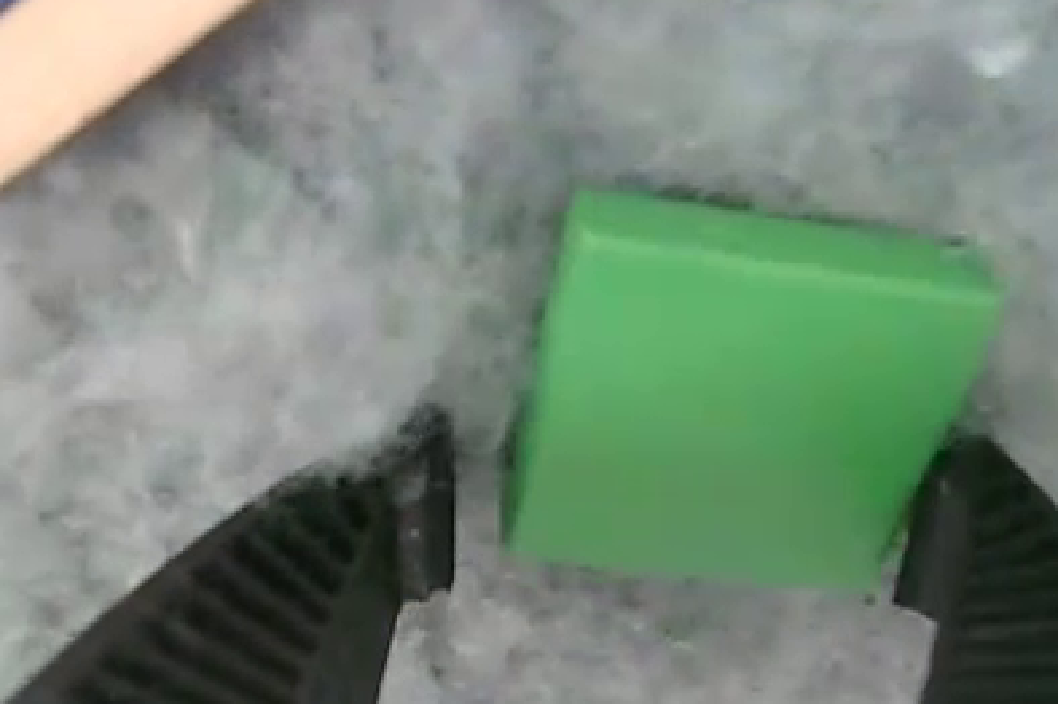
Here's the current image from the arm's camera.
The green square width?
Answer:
Roughly 3.5 cm
